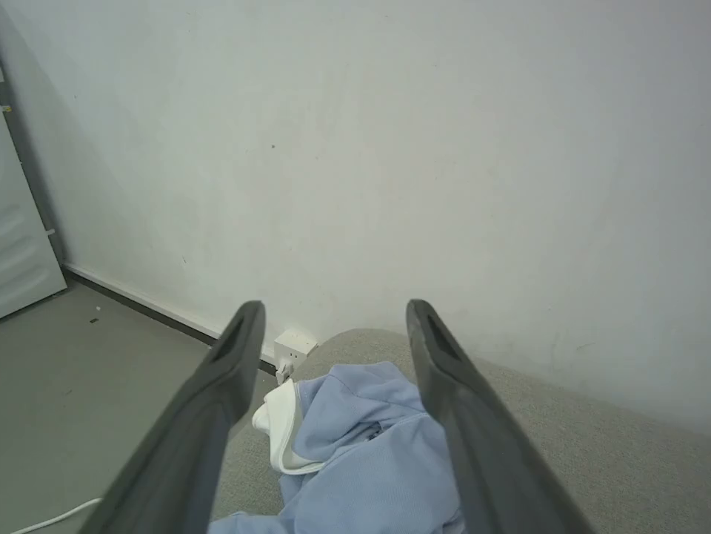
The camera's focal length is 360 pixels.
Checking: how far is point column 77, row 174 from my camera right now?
around 991 millimeters

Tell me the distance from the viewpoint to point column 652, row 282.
around 454 millimeters

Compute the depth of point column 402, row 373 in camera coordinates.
around 453 millimeters

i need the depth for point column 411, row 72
around 479 millimeters

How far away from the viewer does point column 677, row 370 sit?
around 485 millimeters

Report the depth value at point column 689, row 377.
around 481 millimeters

